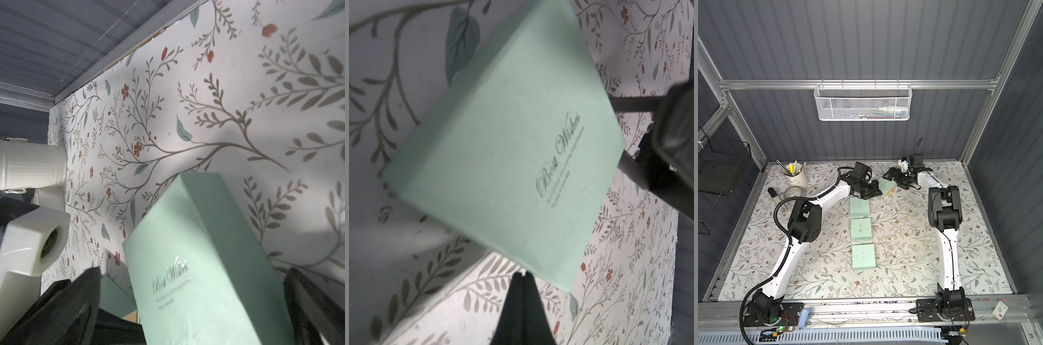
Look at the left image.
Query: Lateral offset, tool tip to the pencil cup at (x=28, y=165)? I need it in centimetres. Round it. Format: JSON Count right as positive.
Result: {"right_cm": -32}
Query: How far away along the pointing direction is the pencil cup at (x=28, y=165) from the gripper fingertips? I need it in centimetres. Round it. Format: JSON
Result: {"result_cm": 27}
